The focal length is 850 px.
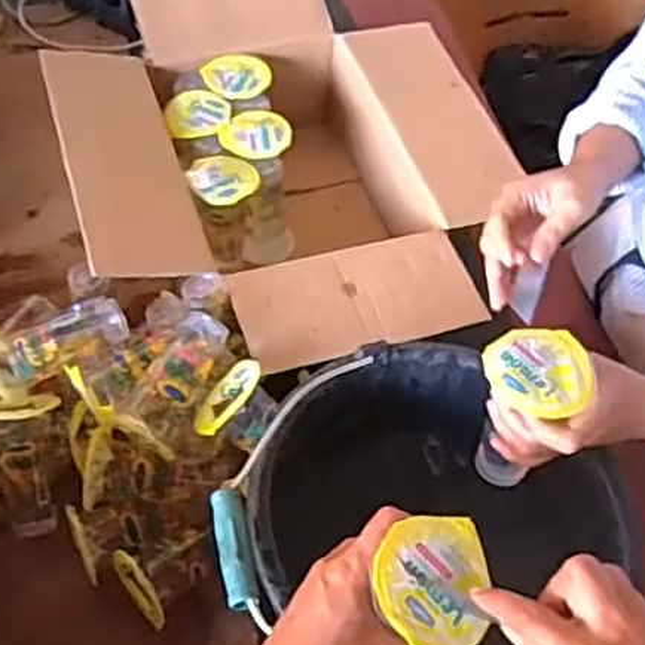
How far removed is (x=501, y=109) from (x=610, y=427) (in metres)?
1.135

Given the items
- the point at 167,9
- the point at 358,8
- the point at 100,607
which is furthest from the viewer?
the point at 358,8

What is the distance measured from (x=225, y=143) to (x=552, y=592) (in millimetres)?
645

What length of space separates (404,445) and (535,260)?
173 millimetres

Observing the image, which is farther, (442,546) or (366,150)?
(366,150)

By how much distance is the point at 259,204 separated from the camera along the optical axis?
3.120 ft

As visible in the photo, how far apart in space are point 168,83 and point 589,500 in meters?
0.654

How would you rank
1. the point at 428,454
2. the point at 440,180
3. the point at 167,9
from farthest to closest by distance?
1. the point at 167,9
2. the point at 440,180
3. the point at 428,454

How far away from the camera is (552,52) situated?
1.581m

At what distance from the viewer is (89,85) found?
921 mm

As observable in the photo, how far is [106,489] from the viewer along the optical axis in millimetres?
746

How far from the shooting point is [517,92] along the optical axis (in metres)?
1.596

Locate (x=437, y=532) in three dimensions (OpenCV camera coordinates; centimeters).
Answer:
(6.6, 12.0, 47.9)

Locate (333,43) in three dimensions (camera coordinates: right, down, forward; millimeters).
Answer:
(13, -337, 1052)

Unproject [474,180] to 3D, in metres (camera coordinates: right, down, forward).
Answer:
(0.162, -0.151, 0.917)

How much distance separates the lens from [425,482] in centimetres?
65.6

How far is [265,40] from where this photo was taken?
1.058 m

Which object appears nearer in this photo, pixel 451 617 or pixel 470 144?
pixel 451 617

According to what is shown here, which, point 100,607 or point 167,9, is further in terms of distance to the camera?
point 167,9

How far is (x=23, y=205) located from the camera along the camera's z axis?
1033 mm

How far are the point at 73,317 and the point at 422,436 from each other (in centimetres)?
33.3

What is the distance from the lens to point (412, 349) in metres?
0.672

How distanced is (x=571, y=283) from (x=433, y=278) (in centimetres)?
24.9
